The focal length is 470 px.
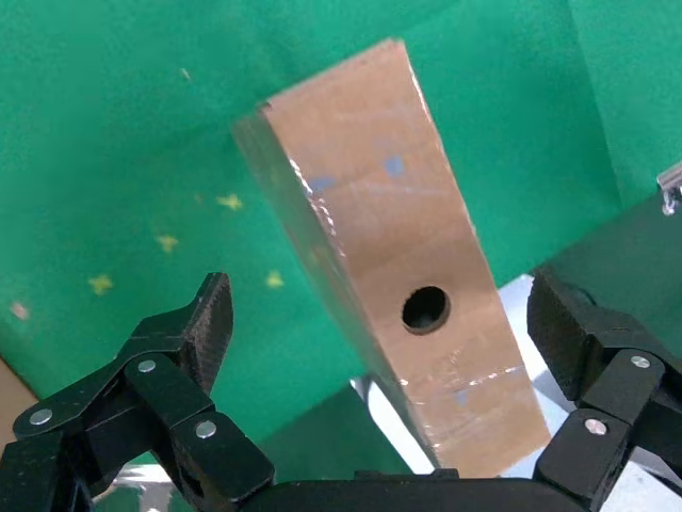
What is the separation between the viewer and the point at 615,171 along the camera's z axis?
1.496 feet

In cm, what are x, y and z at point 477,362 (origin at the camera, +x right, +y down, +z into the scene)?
(5.2, 4.0, 17.4)

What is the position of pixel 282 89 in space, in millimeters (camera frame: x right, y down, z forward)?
(-42, -120, 336)

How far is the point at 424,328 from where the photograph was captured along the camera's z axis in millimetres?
168

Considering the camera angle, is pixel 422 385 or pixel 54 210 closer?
pixel 422 385

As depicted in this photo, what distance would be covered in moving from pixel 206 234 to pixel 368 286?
22.6cm

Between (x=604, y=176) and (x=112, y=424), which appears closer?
(x=112, y=424)

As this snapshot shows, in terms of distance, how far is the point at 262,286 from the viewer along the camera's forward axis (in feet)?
1.240

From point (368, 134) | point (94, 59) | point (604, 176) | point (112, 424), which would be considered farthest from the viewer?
point (604, 176)

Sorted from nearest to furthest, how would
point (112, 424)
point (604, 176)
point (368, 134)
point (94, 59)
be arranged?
point (112, 424)
point (368, 134)
point (94, 59)
point (604, 176)

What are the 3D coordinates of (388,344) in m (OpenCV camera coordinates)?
(0.017, 0.031, 0.163)

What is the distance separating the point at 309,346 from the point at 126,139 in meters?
0.218

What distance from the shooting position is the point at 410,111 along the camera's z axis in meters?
0.146

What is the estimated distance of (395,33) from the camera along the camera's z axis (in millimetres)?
350

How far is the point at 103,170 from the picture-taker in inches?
12.49

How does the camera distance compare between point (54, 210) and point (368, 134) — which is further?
point (54, 210)

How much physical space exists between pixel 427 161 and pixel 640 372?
0.280 ft

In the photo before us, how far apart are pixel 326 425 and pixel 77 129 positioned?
0.324 metres

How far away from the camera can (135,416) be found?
102 mm

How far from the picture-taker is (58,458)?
0.082m

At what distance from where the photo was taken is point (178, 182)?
33.4cm

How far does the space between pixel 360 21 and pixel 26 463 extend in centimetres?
33.9

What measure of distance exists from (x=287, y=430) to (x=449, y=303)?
313 mm
